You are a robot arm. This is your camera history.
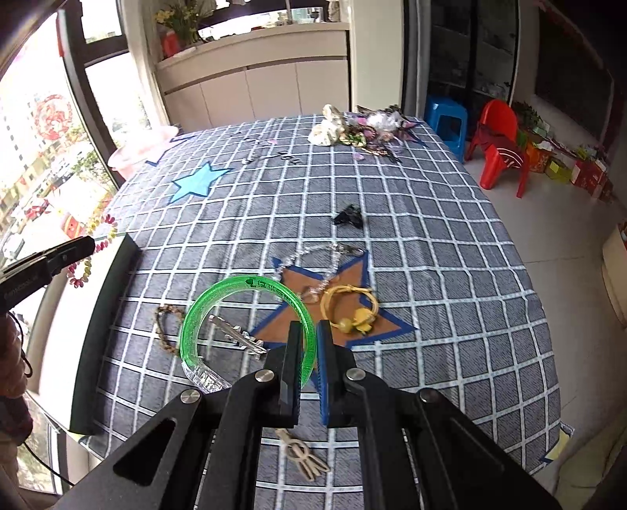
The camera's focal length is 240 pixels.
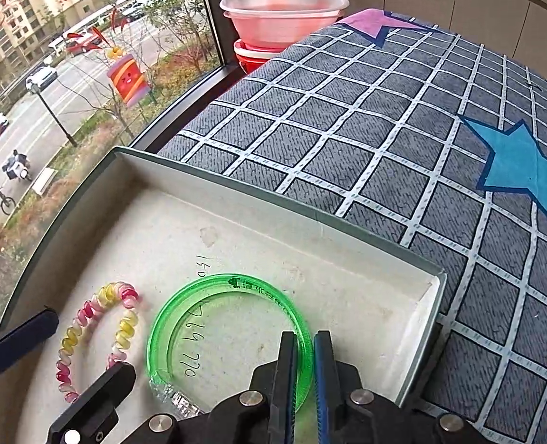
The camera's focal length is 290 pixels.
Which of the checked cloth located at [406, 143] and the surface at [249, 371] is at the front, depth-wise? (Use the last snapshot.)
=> surface at [249, 371]
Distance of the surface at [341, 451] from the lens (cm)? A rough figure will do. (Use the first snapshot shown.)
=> 15
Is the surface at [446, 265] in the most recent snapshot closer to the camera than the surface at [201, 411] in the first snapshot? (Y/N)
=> N.
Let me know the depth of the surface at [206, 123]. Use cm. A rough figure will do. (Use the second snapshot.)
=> 23
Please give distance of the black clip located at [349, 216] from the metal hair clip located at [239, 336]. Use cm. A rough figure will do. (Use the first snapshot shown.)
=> 18
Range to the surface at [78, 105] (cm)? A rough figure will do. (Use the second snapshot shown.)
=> 64
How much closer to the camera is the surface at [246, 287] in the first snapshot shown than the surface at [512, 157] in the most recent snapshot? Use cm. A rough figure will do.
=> 3
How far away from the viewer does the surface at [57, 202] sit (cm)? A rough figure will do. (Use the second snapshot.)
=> 70
